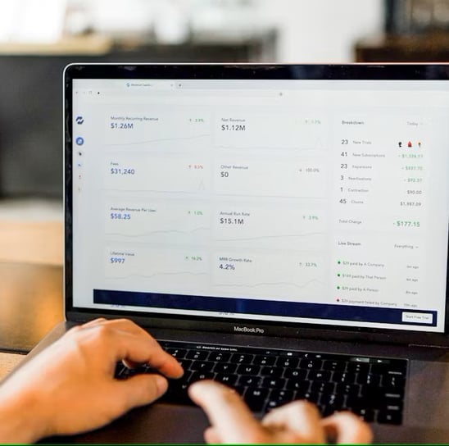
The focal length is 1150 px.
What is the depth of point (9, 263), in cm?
149.1
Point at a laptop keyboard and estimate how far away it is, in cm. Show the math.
Position in the image: (290, 379)
Endpoints: (118, 364), (403, 391)
Apparent span = sqrt((403 - 118)^2 + (391 - 364)^2) = 286 px
Real span ≈ 25.5 cm
Depth = focal length * real span / apparent span = 1150 * 25.5 / 286 = 102.5 cm
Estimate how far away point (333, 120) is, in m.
1.088
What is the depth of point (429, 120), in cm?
106.5
